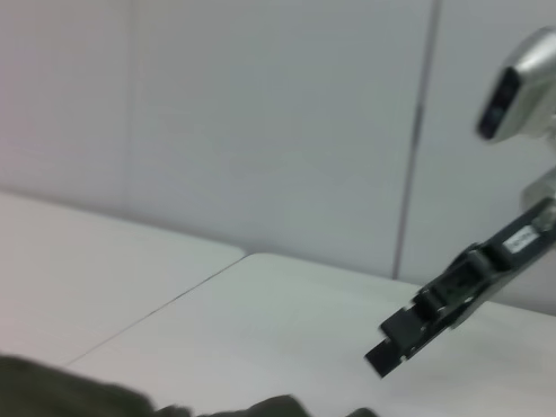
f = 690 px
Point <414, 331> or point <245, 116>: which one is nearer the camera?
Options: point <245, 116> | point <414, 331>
point <414, 331>
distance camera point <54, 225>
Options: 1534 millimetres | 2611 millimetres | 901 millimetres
901 millimetres
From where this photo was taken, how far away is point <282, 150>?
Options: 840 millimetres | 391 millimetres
840 millimetres
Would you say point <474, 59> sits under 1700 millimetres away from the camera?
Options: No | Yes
Yes
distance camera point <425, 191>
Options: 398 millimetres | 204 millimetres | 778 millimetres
778 millimetres
